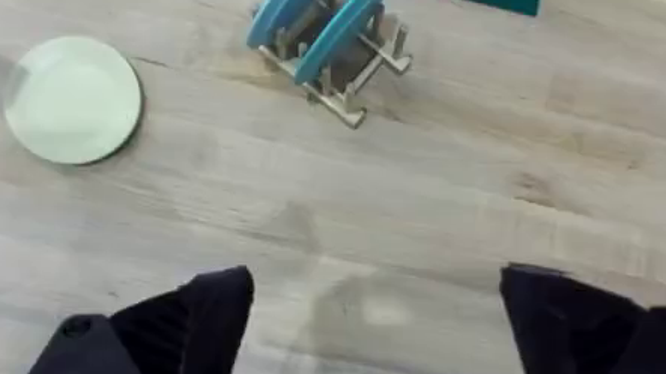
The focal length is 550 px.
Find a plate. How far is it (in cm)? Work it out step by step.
Pixel: (75, 101)
Edge pixels: (12, 80), (141, 122)
Size in pixels = √((141 − 12)² + (122 − 80)²) = 136 px
Physical size ≈ 12.1 cm
Depth = focal length × physical size ÷ size in pixels = 550 × 12.1 ÷ 136 = 48.9 cm
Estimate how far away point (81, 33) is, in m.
0.50
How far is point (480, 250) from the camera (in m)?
0.51
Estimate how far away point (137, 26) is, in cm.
50.0
